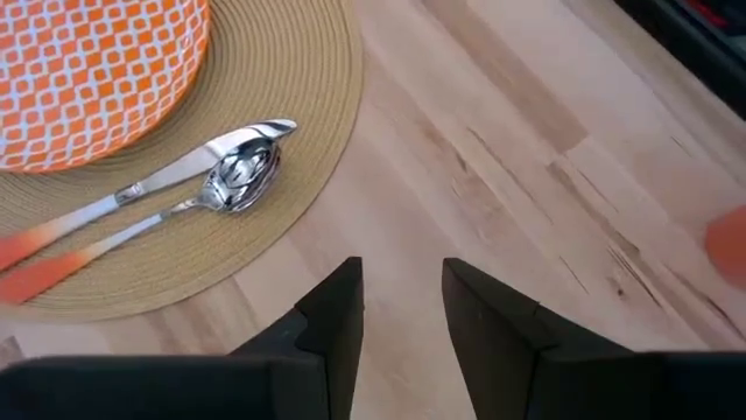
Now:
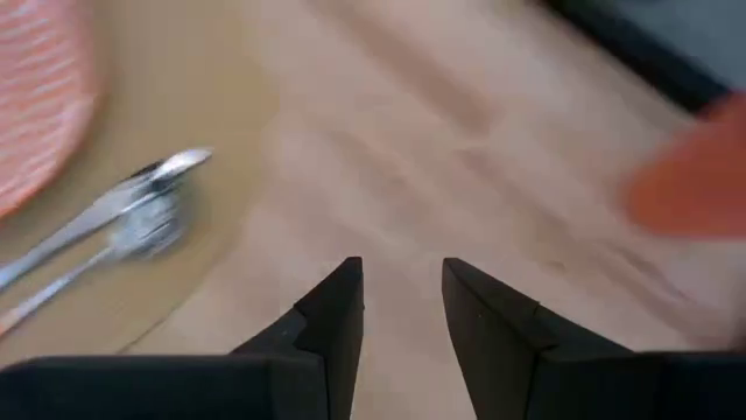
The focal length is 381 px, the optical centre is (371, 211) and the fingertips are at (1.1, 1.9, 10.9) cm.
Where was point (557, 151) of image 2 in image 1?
[645, 180]
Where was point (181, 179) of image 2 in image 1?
[267, 146]
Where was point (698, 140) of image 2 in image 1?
out of view
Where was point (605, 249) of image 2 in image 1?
[673, 280]
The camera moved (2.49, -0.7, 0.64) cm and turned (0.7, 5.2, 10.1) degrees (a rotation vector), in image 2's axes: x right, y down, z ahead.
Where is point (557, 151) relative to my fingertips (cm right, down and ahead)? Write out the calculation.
Same point in image 1: (645, 180)
Lens distortion: small
Corrected for the turn = (645, 180) rotated by (-0.7, -5.2, -10.1) degrees = (587, 144)
Parallax in x = 587 - 557 = 30 px
Pixels from centre = 587 - 371 = 216 px
Depth = (focal length * move right - pixels from centre * move ahead) / parallax = (381 * 2.49 - 216 * 0.64) / 30 = (948.69 - 138.24) / 30 = 810.45 / 30 = 27.0 cm
Right of the camera = (x - centre x) * depth / focal length = (557 - 371) * 27.0 / 381 = 13.2 cm
Down from the camera = (y - centre y) * depth / focal length = (151 - 211) * 27.0 / 381 = -4.3 cm
From the fingertips = (right, down, depth) - fingertips = (13.2, -4.3, 27.0) - (1.1, 1.9, 10.9) = (12.1, -6.2, 16.1) cm
Between the fingers? no
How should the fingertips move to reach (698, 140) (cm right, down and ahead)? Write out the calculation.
Same point in image 1: out of view, so can't triangulate
Depth ≈ 18.1 cm
Right of the camera ≈ 15.8 cm
Down from the camera ≈ -3.4 cm
From the fingertips = (right, down, depth) - fingertips = (15.8, -3.4, 18.1) - (1.1, 1.9, 10.9) = (14.7, -5.3, 7.2) cm
Between the fingers? no
